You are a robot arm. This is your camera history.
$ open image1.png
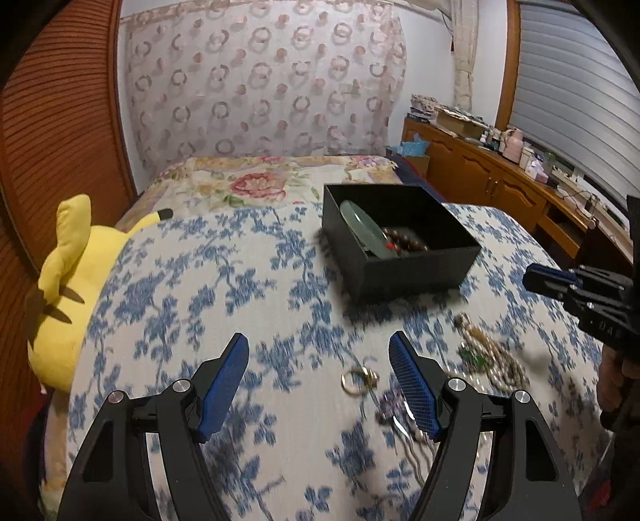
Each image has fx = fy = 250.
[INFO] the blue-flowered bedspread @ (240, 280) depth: 9.0in
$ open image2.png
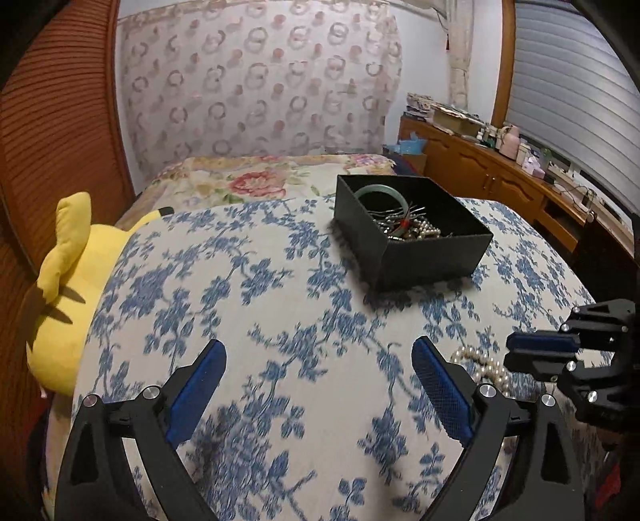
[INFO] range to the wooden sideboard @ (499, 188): 44.7in
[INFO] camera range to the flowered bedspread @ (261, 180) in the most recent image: 41.4in
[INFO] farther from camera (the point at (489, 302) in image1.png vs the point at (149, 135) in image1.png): The point at (149, 135) in image1.png
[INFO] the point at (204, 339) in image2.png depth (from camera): 6.7in
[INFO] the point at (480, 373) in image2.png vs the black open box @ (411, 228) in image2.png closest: The point at (480, 373) in image2.png
